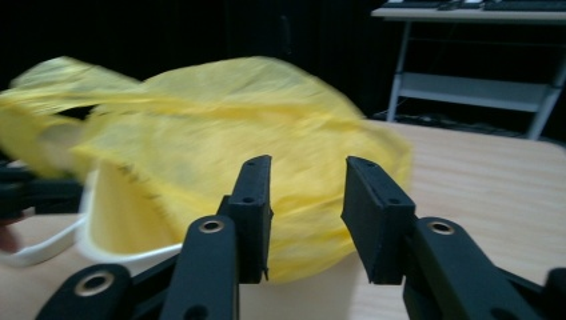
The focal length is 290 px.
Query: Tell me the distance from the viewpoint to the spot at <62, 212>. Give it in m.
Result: Roughly 0.188 m from the viewpoint.
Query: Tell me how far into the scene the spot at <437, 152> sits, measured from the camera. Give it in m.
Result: Somewhere near 0.443 m.
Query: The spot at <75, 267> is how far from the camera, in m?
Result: Roughly 0.283 m.
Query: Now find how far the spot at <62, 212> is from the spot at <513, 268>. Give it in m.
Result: The distance is about 0.369 m.
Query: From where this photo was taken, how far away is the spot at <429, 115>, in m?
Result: It's 2.003 m away.
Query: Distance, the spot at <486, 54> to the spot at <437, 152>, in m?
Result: Around 1.564 m, point to point.
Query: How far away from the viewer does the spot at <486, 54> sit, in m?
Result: Somewhere near 1.591 m.
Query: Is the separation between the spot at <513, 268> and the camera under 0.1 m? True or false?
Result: false
